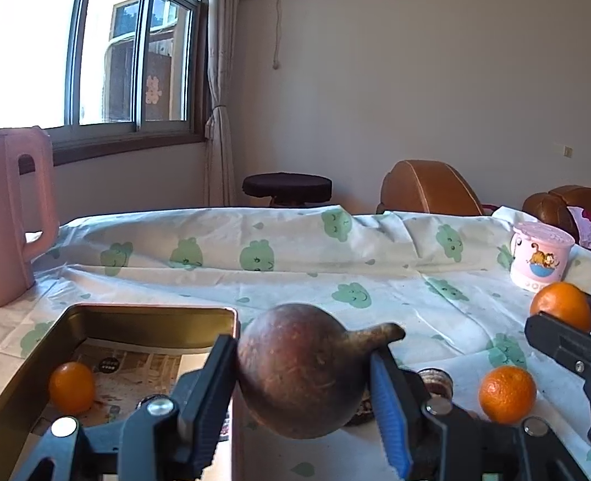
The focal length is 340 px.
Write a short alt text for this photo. Robot gripper holding a dark round fruit
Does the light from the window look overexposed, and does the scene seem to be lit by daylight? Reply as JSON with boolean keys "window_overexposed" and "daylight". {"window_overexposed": true, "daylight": true}
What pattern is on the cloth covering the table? Green cartoon-like shapes on white
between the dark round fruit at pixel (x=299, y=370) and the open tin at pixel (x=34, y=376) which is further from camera Measured from the camera, the farther of the dark round fruit at pixel (x=299, y=370) and the open tin at pixel (x=34, y=376) is the open tin.
